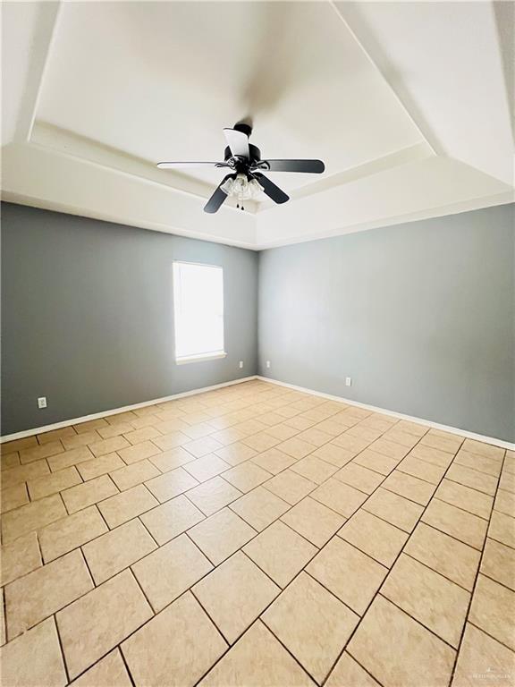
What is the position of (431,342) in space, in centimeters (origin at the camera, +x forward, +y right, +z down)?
(306, 194, -1)

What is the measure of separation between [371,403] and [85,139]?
4.19 metres

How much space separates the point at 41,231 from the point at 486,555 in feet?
14.3

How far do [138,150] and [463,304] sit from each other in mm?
3595

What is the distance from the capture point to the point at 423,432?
3.00 m

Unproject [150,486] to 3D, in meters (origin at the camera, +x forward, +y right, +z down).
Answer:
(2.10, -0.82, 1.09)

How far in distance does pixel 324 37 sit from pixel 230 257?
3.14m

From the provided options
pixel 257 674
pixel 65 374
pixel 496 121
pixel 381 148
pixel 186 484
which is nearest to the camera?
pixel 257 674

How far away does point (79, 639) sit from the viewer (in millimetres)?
1137

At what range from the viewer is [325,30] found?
1.45m

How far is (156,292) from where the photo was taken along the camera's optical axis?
3.68m

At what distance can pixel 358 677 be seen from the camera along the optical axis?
1.02m

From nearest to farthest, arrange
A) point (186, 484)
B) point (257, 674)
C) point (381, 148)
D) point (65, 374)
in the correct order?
1. point (257, 674)
2. point (186, 484)
3. point (381, 148)
4. point (65, 374)

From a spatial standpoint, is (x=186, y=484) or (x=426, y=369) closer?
(x=186, y=484)

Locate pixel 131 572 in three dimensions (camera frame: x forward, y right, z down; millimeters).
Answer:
(1426, -651, 1184)

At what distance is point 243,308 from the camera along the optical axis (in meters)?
4.81

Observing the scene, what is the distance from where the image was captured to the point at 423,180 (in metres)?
2.67

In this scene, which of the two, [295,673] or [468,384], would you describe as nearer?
[295,673]

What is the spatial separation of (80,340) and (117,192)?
1.66m

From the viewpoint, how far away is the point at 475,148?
197cm

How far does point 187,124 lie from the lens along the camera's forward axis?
2252mm

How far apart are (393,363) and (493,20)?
113 inches

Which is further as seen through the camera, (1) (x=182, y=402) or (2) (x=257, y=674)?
(1) (x=182, y=402)
